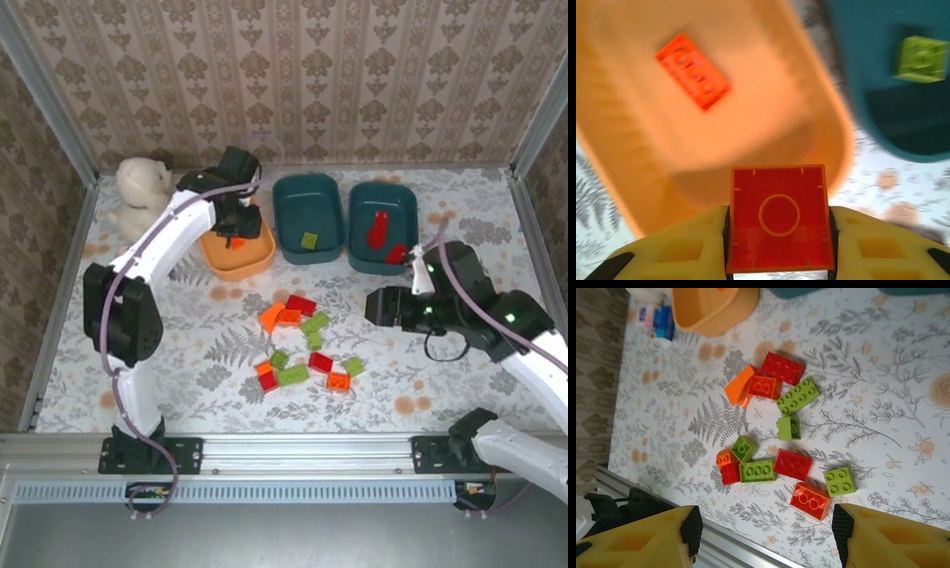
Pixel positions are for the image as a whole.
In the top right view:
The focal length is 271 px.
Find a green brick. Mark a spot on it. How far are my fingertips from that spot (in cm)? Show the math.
Where the fingertips would meet: at (779, 221), depth ~ 9.4 cm
Green brick: at (923, 59), depth ~ 22.2 cm
Ahead = object depth - fingertip depth = 22.2 - 9.4 = 12.8 cm
Right of the fingertips ~ 12.1 cm
Down from the fingertips ~ -8.7 cm
Total distance = sqrt(ahead**2 + right**2 + down**2) = sqrt(12.8**2 + 12.1**2 + (-8.7)**2) = 19.6 cm
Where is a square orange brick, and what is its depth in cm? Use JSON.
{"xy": [779, 214], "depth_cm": 8.2}
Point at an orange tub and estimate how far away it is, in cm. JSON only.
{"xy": [828, 104], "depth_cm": 17.9}
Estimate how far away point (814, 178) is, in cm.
8.6
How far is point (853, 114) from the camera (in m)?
0.241
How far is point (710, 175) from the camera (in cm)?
23.9
